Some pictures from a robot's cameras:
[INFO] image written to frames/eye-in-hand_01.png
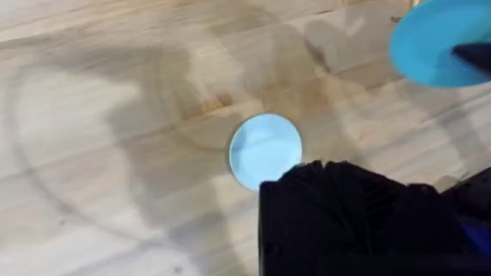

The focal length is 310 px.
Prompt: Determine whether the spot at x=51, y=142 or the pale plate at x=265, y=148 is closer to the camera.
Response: spot at x=51, y=142

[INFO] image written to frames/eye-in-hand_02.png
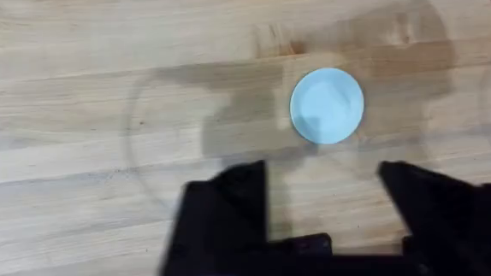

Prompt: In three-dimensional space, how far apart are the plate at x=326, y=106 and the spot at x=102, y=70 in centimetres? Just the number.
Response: 33

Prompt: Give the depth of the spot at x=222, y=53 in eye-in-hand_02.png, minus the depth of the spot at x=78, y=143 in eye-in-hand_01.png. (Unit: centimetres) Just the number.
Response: 8

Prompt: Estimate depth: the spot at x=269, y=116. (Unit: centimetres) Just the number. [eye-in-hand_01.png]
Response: 45

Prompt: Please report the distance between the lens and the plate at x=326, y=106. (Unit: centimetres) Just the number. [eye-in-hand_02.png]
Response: 47

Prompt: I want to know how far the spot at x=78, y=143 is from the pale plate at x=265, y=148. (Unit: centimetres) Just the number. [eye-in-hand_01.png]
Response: 24

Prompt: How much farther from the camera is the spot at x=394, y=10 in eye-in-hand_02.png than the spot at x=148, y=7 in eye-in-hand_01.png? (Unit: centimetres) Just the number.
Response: 9

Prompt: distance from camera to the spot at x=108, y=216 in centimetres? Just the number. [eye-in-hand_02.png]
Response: 47

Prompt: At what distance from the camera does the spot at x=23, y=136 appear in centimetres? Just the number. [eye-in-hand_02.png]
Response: 45

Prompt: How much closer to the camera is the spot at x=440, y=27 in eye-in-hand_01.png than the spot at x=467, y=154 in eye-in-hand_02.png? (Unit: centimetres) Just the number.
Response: 23

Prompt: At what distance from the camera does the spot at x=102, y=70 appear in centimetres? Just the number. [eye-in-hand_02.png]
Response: 44

